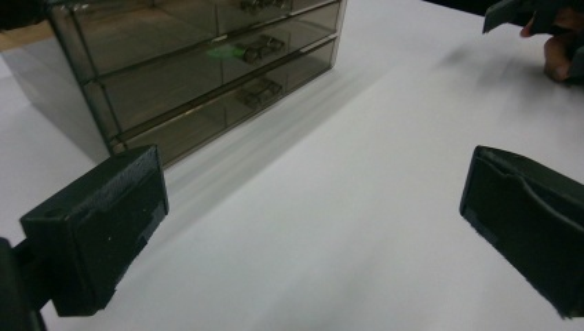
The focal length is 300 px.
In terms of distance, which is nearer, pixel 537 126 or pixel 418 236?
pixel 418 236

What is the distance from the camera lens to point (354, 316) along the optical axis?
5.53 inches

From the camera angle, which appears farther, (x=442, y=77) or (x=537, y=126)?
(x=442, y=77)

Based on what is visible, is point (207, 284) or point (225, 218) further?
point (225, 218)

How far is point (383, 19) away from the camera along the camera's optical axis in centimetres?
44.3

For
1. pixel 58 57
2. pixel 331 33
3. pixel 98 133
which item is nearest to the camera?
pixel 58 57

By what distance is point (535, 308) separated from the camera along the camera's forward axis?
0.497ft

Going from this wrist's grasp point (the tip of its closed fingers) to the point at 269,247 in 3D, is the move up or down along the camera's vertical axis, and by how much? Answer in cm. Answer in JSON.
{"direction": "down", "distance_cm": 4.2}

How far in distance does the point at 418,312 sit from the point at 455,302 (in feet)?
0.07

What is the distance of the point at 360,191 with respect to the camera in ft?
0.65

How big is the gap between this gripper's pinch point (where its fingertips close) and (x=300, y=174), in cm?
9.1

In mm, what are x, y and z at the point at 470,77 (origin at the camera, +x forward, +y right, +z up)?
(334, 200, 99)

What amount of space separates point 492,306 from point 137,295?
17.4 cm

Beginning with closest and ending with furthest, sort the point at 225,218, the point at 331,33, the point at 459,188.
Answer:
the point at 225,218 < the point at 459,188 < the point at 331,33

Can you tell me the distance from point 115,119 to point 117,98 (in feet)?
0.04

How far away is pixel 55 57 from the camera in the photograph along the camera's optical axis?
129mm

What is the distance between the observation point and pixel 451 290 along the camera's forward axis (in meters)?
0.15

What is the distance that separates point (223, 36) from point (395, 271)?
0.17m

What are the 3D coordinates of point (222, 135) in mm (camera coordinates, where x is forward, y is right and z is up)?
(223, -52, 22)

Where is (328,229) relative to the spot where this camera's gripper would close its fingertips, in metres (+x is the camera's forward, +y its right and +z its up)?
(0.062, 0.011, -0.035)

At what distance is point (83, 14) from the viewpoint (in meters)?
0.12

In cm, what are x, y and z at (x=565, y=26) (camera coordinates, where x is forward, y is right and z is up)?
(32.9, 30.2, 15.3)

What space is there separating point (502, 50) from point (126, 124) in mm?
464

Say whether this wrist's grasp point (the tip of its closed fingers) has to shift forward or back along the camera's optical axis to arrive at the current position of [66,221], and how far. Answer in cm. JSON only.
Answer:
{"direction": "back", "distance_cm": 5.9}

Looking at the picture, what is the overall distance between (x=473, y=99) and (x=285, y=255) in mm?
259

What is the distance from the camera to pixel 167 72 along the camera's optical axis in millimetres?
161

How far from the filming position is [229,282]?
5.76 inches
